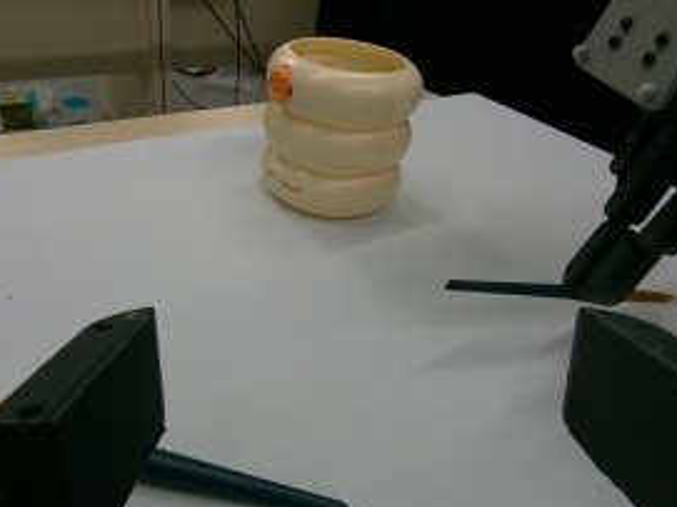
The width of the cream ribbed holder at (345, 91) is 3.7 inches.
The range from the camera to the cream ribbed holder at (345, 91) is 12.5 inches.
